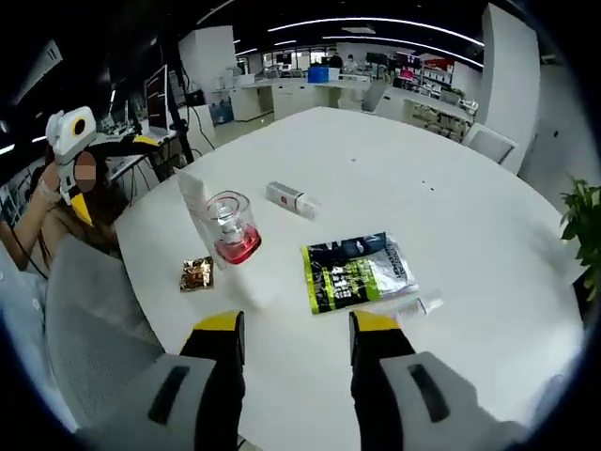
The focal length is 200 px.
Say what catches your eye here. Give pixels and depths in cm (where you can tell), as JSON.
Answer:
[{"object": "table", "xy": [488, 225]}, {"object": "clear red-based bottle", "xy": [230, 229]}, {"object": "dark sachet", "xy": [358, 272], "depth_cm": 26.9}]

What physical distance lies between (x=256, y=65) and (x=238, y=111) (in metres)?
2.345

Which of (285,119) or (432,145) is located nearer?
(432,145)

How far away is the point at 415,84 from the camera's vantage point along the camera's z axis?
3062 millimetres

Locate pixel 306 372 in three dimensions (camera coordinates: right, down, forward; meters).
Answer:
(0.009, 0.172, 0.183)

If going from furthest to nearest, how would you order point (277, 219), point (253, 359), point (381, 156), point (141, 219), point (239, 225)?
point (381, 156) > point (141, 219) > point (277, 219) > point (253, 359) > point (239, 225)

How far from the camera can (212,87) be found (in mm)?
3206

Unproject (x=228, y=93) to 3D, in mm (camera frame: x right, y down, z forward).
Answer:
(-1392, -2600, 3115)

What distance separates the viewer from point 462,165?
50.0 cm

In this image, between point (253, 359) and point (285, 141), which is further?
point (285, 141)

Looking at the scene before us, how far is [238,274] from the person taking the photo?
173 millimetres

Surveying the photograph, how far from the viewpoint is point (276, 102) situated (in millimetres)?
2624

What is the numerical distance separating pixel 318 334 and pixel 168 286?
25.5 cm

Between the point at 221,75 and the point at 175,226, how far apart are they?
4.208 meters

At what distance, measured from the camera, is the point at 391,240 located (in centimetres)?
30.9

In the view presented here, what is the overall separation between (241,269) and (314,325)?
126 mm

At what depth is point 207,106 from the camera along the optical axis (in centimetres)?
166.9

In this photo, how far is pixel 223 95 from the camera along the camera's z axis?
10.688 feet
